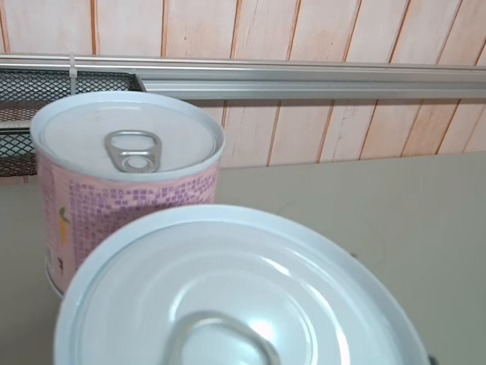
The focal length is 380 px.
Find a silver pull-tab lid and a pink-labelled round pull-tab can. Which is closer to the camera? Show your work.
Silver pull-tab lid: at (250, 360), depth ≈ 7.5 cm
Pink-labelled round pull-tab can: at (130, 184), depth ≈ 12.0 cm
Comparison: 7.5 < 12.0
Answer: silver pull-tab lid
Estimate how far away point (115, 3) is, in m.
0.334
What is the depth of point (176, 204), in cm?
12.9
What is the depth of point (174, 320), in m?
0.080
